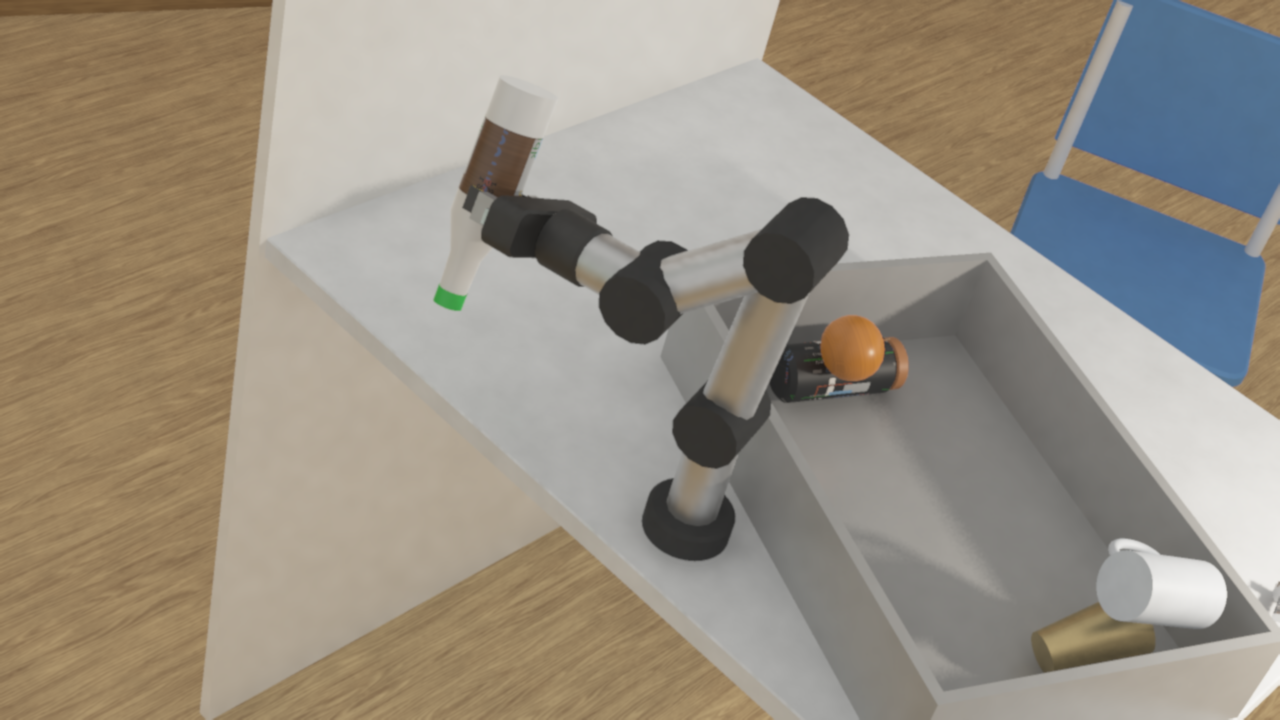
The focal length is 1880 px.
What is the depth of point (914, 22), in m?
4.73
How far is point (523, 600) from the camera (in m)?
2.97
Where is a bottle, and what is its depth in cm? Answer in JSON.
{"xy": [494, 175], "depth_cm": 179.0}
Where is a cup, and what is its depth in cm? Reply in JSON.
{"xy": [1090, 640], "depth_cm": 183.0}
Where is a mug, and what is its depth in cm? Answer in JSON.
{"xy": [1159, 587], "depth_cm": 175.8}
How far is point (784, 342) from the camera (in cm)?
172.7
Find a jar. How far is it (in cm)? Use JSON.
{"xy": [819, 383], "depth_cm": 207.0}
